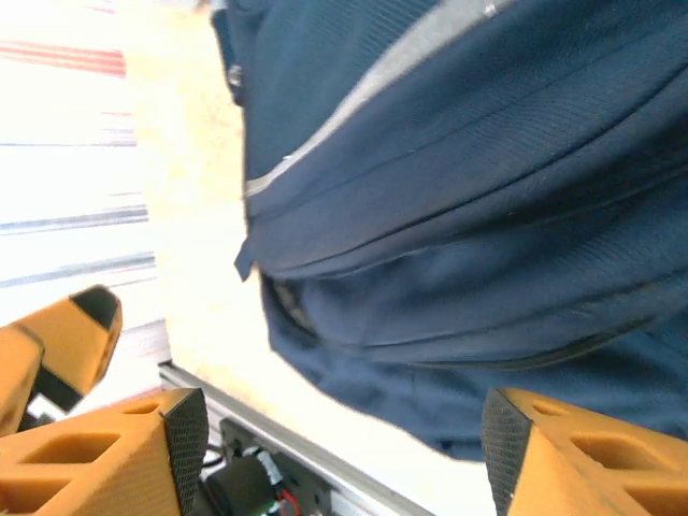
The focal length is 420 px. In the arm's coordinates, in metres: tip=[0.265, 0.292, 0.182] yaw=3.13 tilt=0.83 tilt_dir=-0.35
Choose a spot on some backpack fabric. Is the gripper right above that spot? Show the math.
Backpack fabric: pixel (467, 167)
Where the gripper would land: (529, 314)
Gap right in the image: about -0.023 m
Gap up in the image: about 0.055 m
Image right, in the arm's axes = (cos(yaw), sin(yaw)) = (cos(3.13), sin(3.13)) = (-1.000, 0.012)
Image up, in the arm's axes = (-sin(yaw), cos(yaw)) = (-0.012, -1.000)
Move = gap right * image right + gap up * image up = -0.023 * (-1.000, 0.012) + 0.055 * (-0.012, -1.000) = (0.022, -0.055) m
New position = tip + move = (0.265, 0.292) + (0.022, -0.055) = (0.287, 0.237) m
Length of the move = sqrt(0.022^2 + (-0.055)^2) = 0.059 m
Lined up (within 0.02 m)? 0.059 >= 0.02, so no
